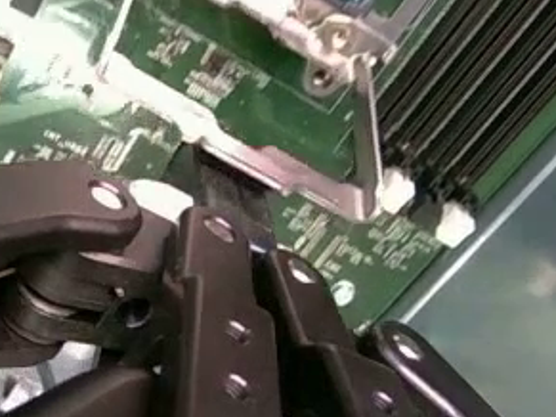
[INFO] the spot at (455, 192) camera range: 0.214 m.
[INFO] the spot at (142, 109) distance to camera: 0.202 m.
[INFO] the spot at (163, 263) depth estimate: 0.115 m.
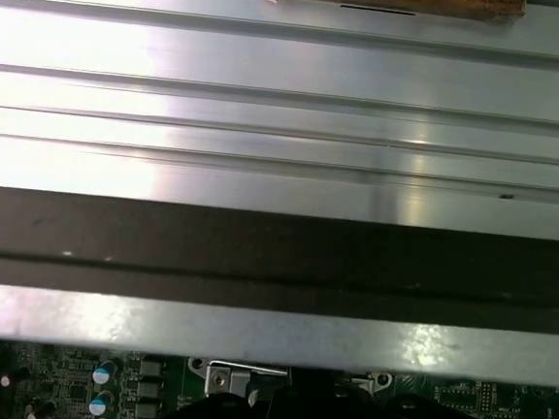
[INFO] the spot at (207, 23) camera range: 0.225 m.
[INFO] the spot at (28, 108) distance to camera: 0.224 m.
[INFO] the spot at (72, 87) depth estimate: 0.225 m.
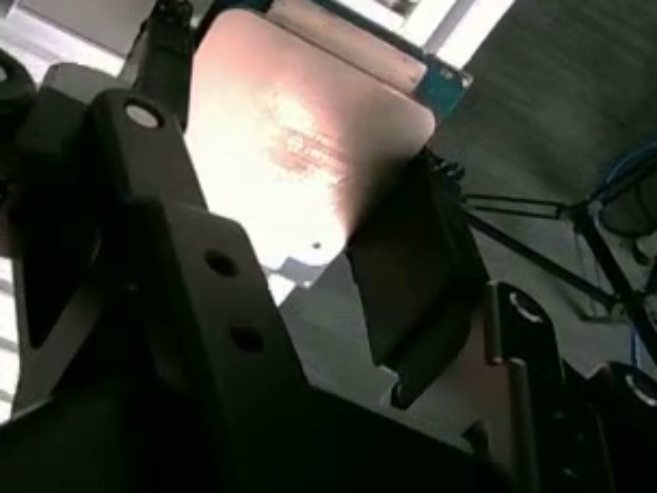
[INFO] the spot at (500, 141) camera range: 1.419 m.
[INFO] the spot at (562, 124) distance to camera: 1.407 m.
[INFO] the spot at (653, 197) depth estimate: 1.421 m.
